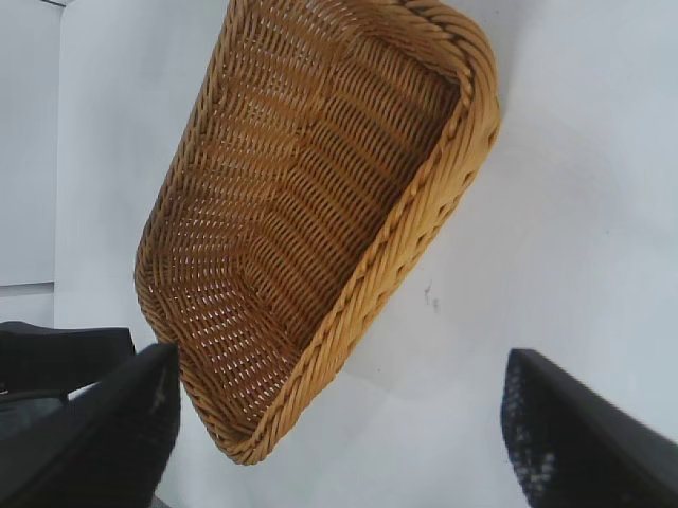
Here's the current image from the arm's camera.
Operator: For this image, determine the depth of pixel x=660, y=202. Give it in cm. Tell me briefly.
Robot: Close to 25.4cm.
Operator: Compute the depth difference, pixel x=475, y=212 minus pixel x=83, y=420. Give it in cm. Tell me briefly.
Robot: 22.5cm, approximately.
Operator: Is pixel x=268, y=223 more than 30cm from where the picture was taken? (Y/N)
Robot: Y
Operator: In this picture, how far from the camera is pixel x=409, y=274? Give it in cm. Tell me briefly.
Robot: The depth is 33.4cm.
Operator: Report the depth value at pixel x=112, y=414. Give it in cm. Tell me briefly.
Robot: It's about 8.6cm away.
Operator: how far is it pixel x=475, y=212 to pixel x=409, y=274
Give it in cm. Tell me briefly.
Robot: Looks like 5.8cm.
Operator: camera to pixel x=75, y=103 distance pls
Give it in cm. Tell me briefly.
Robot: Roughly 61.8cm from the viewpoint.
